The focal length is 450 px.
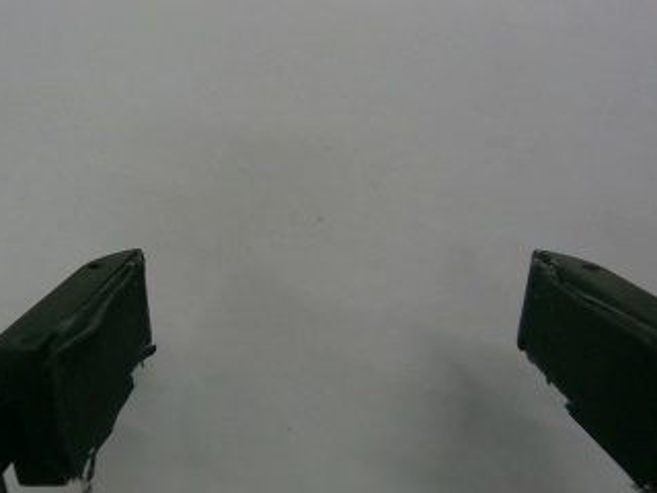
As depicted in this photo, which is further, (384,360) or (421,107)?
(421,107)

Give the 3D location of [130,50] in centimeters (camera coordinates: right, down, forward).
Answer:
(-7.7, -7.6, 16.7)

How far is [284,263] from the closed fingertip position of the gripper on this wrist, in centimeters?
2.1

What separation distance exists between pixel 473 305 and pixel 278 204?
0.065 m

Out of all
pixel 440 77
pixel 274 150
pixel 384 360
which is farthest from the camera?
pixel 440 77

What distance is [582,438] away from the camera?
0.115m

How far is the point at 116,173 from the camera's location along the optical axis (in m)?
0.139

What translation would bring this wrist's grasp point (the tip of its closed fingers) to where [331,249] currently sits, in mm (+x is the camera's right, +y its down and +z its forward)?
(0, -6, 20)

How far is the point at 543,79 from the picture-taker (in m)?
0.181

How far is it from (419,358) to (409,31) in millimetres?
137

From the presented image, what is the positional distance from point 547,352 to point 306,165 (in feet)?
0.296

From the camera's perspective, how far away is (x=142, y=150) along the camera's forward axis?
0.144 metres

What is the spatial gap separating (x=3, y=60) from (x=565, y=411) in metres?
0.220

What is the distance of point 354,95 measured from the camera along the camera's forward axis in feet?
0.545

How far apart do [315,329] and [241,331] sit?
2.0cm

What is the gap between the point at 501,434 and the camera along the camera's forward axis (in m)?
0.113

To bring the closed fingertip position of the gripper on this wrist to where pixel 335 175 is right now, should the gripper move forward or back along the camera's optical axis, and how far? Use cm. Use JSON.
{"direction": "forward", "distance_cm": 3.4}

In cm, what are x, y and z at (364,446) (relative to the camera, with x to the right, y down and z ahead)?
(0.8, 4.8, 10.8)

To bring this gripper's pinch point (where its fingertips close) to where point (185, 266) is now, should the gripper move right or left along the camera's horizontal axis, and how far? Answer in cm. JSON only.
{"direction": "left", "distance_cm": 4.1}

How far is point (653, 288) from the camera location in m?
0.139

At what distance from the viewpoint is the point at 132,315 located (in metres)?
0.082

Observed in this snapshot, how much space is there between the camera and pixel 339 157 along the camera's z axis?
151mm

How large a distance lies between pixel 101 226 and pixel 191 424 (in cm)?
6.5

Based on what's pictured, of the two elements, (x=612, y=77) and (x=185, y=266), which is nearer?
(x=185, y=266)

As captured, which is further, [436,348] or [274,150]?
[274,150]

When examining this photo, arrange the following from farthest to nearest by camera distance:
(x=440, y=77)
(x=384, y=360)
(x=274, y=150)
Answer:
1. (x=440, y=77)
2. (x=274, y=150)
3. (x=384, y=360)

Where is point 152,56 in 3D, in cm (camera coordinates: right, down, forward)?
(-6.8, -7.3, 16.7)
